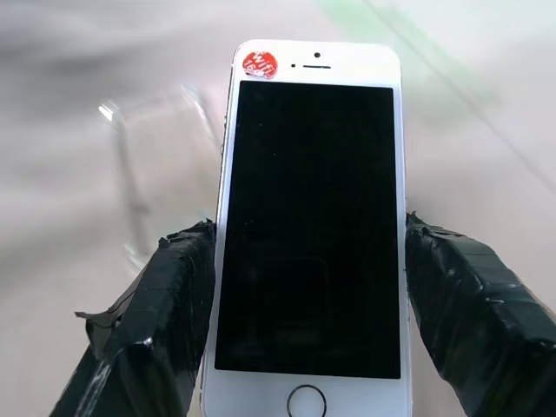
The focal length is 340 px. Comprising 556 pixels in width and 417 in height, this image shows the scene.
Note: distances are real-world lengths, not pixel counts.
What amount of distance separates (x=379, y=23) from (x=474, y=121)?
109 mm

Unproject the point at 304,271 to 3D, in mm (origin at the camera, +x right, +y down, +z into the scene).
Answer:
(9, 17, 94)

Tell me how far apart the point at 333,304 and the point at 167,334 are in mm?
47

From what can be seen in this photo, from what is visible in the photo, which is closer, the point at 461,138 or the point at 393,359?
the point at 393,359

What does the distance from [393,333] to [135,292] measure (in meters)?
0.065

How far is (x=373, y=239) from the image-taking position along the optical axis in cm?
9.6

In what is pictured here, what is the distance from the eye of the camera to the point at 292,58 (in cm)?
11.5

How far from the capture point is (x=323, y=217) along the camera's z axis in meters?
0.099

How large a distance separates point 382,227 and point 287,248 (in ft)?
0.090

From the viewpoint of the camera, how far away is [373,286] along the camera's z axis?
92 millimetres

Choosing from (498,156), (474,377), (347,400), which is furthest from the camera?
(498,156)

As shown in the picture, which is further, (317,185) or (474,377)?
(317,185)

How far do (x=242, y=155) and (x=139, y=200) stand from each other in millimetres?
97

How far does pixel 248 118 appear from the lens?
10.9cm

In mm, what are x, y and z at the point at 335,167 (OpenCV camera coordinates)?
(19, -13, 104)

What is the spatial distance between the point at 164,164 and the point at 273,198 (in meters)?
0.110

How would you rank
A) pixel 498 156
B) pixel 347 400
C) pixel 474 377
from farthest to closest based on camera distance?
pixel 498 156
pixel 347 400
pixel 474 377

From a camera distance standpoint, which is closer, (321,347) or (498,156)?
(321,347)

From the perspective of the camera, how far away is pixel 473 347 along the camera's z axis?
0.204 feet

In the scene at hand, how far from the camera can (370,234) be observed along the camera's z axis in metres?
0.096

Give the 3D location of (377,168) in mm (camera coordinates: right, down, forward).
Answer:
(31, -12, 103)

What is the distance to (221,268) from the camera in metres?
0.096

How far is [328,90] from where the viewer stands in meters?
0.112
